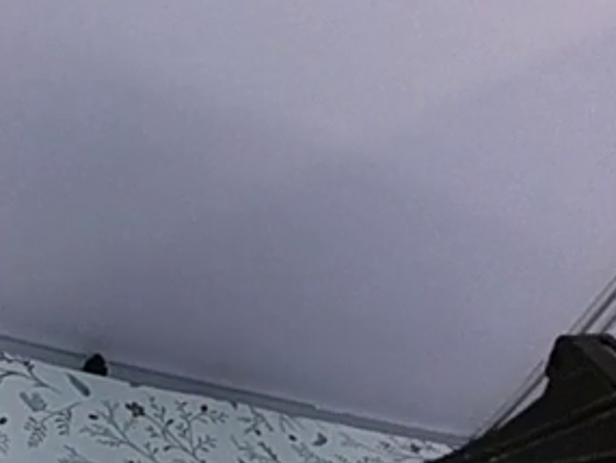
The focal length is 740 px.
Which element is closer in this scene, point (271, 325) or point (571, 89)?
point (571, 89)

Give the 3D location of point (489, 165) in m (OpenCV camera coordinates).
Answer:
(0.179, -0.066, 0.713)

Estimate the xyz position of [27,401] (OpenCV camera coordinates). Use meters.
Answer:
(-0.238, 0.143, 0.582)

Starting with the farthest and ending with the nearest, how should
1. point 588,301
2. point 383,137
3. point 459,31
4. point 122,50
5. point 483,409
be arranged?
point 483,409 → point 588,301 → point 383,137 → point 459,31 → point 122,50

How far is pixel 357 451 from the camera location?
0.792m

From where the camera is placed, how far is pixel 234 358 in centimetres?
75.6

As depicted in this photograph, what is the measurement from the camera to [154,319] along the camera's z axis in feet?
2.276

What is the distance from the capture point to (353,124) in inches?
25.11

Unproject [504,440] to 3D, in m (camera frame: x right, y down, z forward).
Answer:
(0.063, 0.064, 0.221)

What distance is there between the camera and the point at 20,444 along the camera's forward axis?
541 mm

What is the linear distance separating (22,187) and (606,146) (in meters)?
0.581

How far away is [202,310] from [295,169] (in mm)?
170

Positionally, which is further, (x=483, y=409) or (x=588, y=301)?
(x=483, y=409)

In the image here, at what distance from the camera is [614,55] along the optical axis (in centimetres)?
68.2

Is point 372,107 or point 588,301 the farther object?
point 588,301

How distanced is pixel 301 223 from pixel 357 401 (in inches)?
11.22

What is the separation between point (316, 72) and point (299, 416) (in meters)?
0.392

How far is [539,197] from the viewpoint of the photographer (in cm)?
75.8

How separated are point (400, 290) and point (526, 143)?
0.662ft

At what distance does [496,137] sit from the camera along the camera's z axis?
27.36 inches

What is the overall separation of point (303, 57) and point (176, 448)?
36.0cm

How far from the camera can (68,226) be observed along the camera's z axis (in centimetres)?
60.5

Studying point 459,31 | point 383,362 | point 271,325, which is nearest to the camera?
point 459,31
